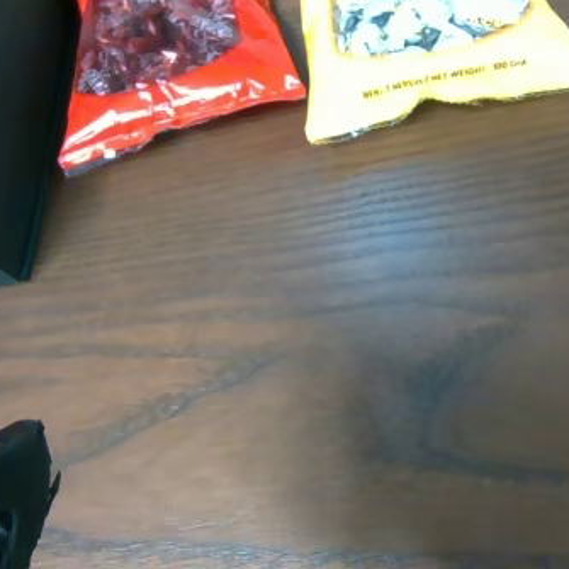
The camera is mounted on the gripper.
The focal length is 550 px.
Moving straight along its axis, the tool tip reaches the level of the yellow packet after 17.0 centimetres.
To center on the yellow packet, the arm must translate right.
